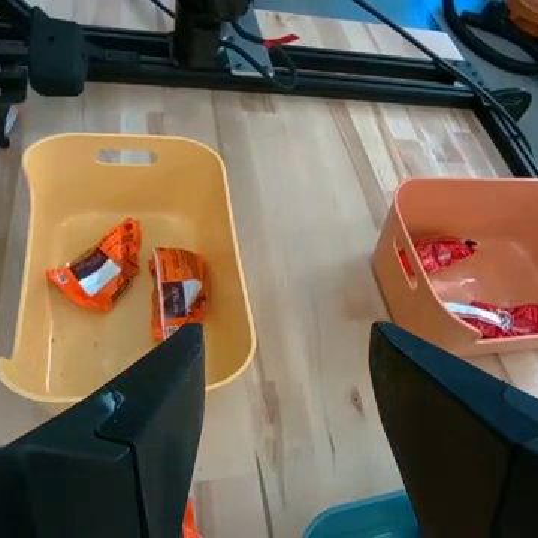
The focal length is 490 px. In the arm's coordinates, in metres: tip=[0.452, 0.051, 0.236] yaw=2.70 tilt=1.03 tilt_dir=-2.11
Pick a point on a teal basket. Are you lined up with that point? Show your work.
Teal basket: pixel (378, 516)
Spot straight below the gripper: (211, 532)
Offset right in the image: about 0.085 m
Offset up in the image: about 0.000 m
Image right, in the arm's axes = (cos(yaw), sin(yaw)) = (cos(2.70), sin(2.70)) = (-0.904, 0.427)
Image up, in the arm's axes = (-sin(yaw), cos(yaw)) = (-0.427, -0.904)
Move = offset right * image right + offset up * image up = 0.085 * (-0.904, 0.427) + 0.000 * (-0.427, -0.904) = (-0.077, 0.036) m
New position = tip + move = (0.452, 0.051) + (-0.077, 0.036) = (0.375, 0.087) m
Length of the move = sqrt((-0.077)^2 + 0.036^2) = 0.085 m
Lined up (within 0.02 m)? 0.085 >= 0.02, so no
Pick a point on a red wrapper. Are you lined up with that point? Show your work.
Red wrapper: pixel (501, 322)
Spot straight below the gripper: (211, 532)
Offset right in the image: about 0.217 m
Offset up in the image: about 0.146 m
Image right, in the arm's axes = (cos(yaw), sin(yaw)) = (cos(2.70), sin(2.70)) = (-0.904, 0.427)
Image up, in the arm's axes = (-sin(yaw), cos(yaw)) = (-0.427, -0.904)
Move = offset right * image right + offset up * image up = 0.217 * (-0.904, 0.427) + 0.146 * (-0.427, -0.904) = (-0.259, -0.039) m
New position = tip + move = (0.452, 0.051) + (-0.259, -0.039) = (0.193, 0.012) m
Length of the move = sqrt((-0.259)^2 + (-0.039)^2) = 0.262 m
Lined up (within 0.02 m)? 0.262 >= 0.02, so no
